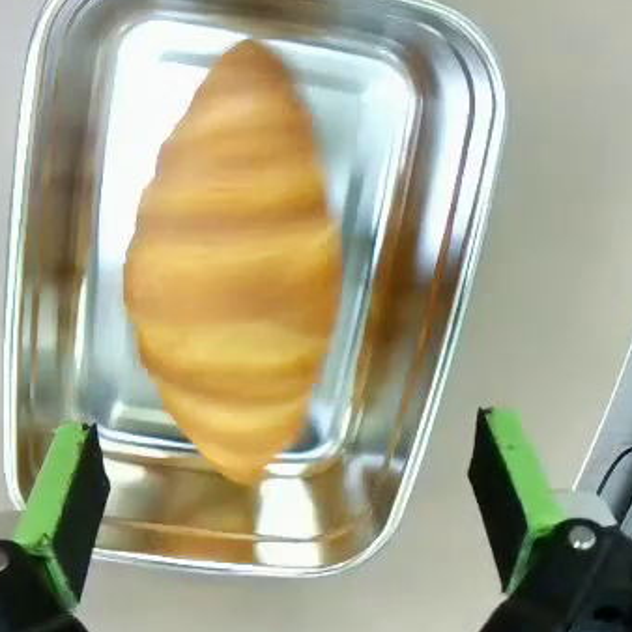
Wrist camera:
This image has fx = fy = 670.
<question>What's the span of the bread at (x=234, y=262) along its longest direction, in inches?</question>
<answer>4.7 inches.</answer>
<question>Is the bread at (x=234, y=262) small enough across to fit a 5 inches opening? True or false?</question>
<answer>True.</answer>
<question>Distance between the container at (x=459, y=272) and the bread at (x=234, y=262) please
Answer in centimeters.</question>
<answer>6.2 centimeters.</answer>
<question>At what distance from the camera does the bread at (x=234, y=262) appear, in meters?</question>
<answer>0.183 meters.</answer>
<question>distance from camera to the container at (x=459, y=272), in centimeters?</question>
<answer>18.1 centimeters.</answer>
